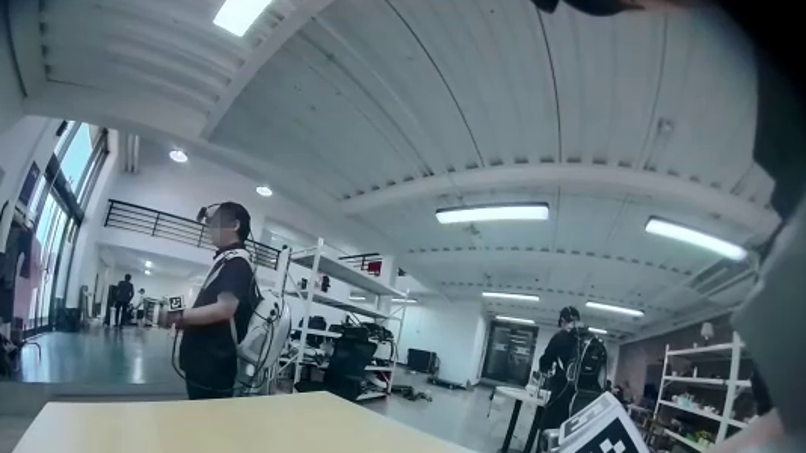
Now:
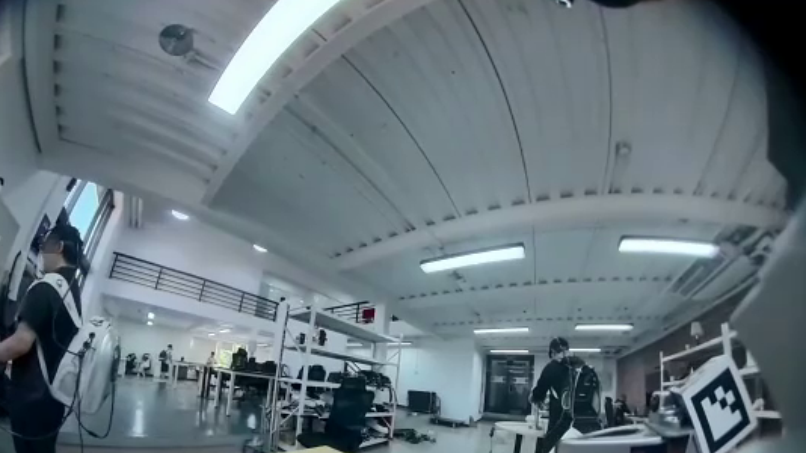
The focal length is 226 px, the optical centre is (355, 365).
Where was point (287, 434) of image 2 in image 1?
[285, 382]
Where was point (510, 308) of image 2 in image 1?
[523, 275]
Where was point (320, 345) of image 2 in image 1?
[323, 291]
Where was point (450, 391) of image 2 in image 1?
[451, 354]
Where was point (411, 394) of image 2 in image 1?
[411, 352]
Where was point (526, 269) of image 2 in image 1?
[545, 234]
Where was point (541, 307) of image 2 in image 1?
[554, 278]
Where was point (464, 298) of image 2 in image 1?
[476, 257]
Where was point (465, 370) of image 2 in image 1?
[468, 334]
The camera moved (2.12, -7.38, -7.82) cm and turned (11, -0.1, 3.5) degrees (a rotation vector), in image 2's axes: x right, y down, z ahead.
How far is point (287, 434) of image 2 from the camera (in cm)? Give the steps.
Match in image 1: (285, 382)
Lens distortion: small
With the camera's turn undone = (285, 382) rotated by (-11, 0.1, -3.5) degrees = (286, 431)
Disparity in y = 431 − 434 = -3 px, too small to triangulate
Depth ≈ 267.7 cm
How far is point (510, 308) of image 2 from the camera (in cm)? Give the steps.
Match in image 1: (523, 275)
Lens distortion: too large to triangulate
Depth ≈ 397.7 cm
